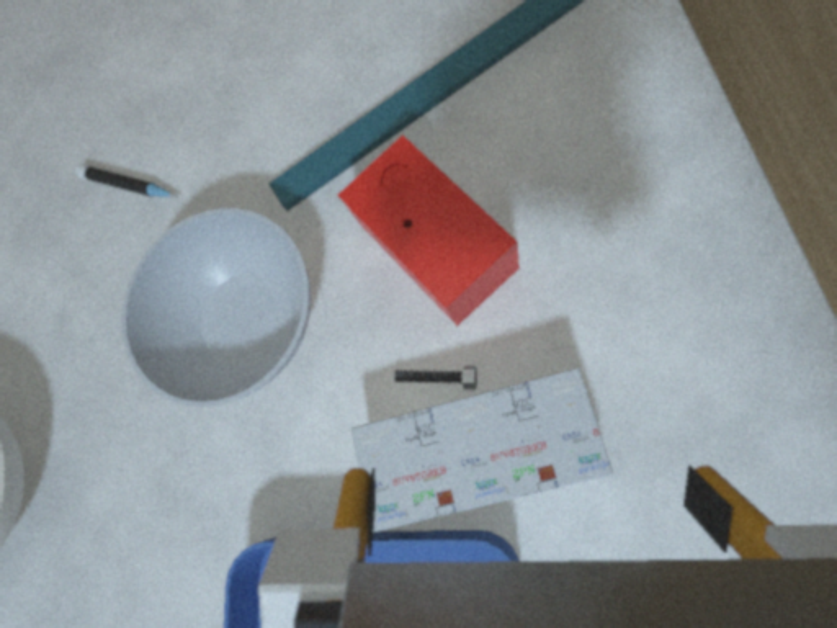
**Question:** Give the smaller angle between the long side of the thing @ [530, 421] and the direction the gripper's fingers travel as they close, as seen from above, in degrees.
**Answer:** Roughly 13 degrees.

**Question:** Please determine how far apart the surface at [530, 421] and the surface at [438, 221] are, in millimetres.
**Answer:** Roughly 117 mm.

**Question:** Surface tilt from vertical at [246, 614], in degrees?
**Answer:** Roughly 0 degrees.

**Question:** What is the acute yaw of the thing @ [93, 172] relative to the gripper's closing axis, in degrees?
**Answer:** Roughly 19 degrees.

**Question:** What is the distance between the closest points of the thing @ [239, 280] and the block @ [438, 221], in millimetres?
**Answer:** Roughly 37 mm.

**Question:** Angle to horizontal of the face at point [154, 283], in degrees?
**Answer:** Roughly 68 degrees.

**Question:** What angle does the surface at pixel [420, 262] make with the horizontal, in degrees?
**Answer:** Roughly 0 degrees.

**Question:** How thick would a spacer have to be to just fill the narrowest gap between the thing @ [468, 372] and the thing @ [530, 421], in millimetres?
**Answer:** Roughly 6 mm.

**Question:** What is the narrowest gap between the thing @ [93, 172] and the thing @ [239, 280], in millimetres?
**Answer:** Roughly 59 mm.

